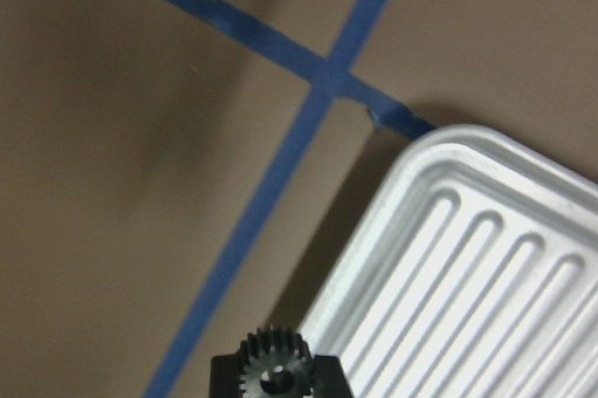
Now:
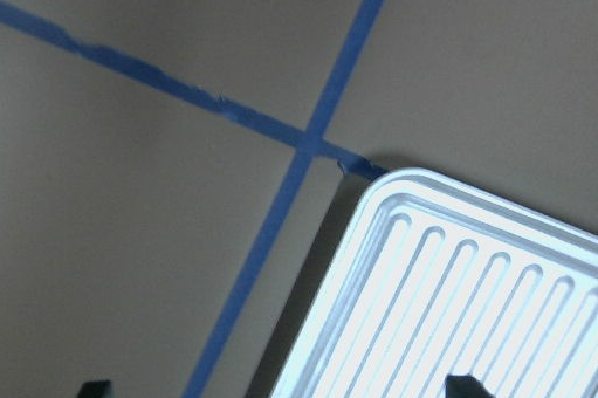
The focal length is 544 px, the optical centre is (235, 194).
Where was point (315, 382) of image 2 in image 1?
out of view
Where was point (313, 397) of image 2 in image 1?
out of view
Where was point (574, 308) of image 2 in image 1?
out of view
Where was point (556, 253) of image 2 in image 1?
out of view
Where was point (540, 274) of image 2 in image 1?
out of view
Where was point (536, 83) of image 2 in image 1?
out of view
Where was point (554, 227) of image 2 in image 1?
out of view
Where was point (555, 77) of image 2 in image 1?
out of view
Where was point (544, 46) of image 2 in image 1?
out of view
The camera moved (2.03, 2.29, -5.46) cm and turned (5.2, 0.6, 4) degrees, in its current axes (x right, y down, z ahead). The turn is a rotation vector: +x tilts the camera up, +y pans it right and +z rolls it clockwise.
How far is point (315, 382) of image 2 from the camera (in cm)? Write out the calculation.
Same point in image 1: out of view, so can't triangulate
Depth ≈ 30.3 cm
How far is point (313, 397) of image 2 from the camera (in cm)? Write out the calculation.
Same point in image 1: out of view, so can't triangulate
Depth ≈ 30.5 cm
